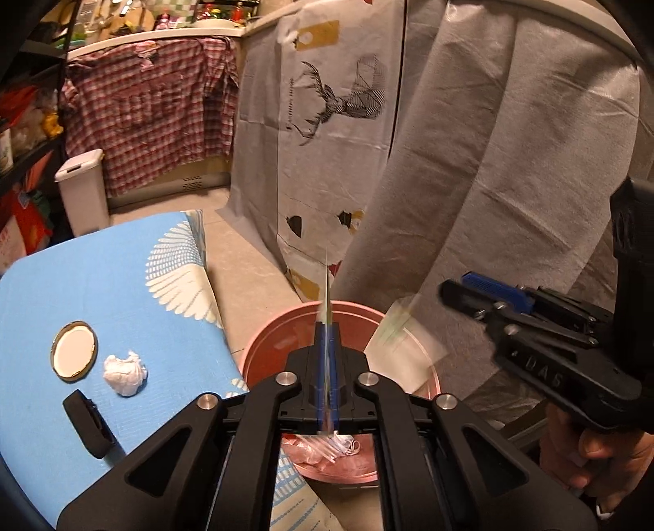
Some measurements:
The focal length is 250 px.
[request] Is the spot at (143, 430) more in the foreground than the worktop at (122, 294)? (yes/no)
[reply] Yes.
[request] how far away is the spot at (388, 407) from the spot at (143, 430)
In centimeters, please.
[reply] Just about 22.2 centimeters.
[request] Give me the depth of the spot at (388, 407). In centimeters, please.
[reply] 6.3 centimeters or so.
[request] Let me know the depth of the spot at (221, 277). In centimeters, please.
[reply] It's 73.2 centimeters away.
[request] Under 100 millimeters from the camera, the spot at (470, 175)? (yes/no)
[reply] No.
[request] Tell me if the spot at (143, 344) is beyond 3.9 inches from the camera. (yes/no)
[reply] Yes.
